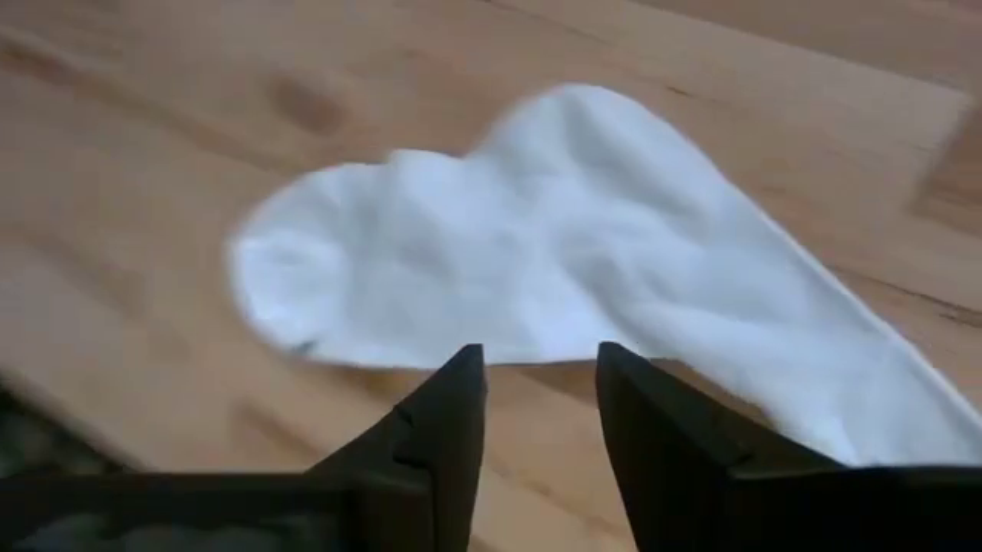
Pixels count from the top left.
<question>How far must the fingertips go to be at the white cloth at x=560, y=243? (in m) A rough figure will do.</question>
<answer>0.07</answer>
